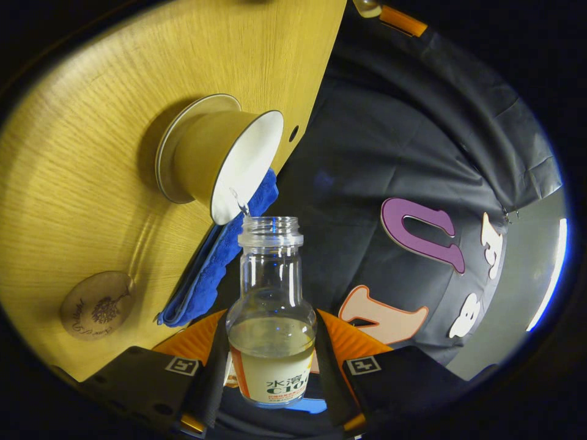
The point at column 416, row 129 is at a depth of four hundred ninety-five millimetres.
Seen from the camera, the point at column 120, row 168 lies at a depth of eighty-nine millimetres.
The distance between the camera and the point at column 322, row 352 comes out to eighty-three millimetres.
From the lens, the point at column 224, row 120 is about one hundred seven millimetres away.
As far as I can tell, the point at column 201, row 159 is one hundred seven millimetres from the camera.
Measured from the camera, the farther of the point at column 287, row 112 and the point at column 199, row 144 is the point at column 287, row 112.
